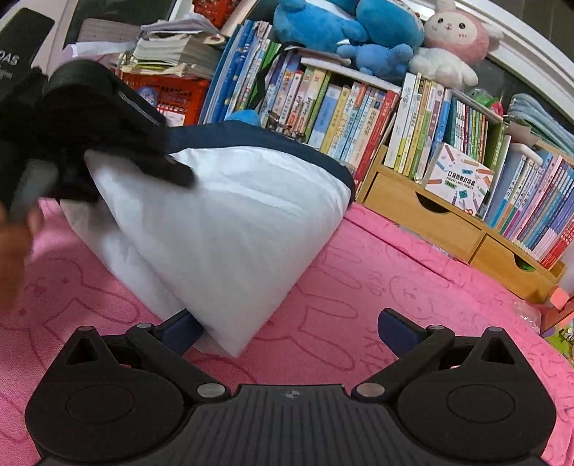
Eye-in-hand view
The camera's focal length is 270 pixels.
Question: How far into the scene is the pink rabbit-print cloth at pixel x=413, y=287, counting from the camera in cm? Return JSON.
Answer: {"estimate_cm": 29.0}

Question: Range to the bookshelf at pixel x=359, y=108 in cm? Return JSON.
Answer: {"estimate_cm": 45.8}

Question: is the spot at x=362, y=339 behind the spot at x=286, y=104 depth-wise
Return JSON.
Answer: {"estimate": false}

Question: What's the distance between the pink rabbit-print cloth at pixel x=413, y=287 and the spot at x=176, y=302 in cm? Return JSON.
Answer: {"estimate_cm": 25.9}

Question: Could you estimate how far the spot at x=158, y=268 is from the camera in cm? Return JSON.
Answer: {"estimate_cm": 12.7}

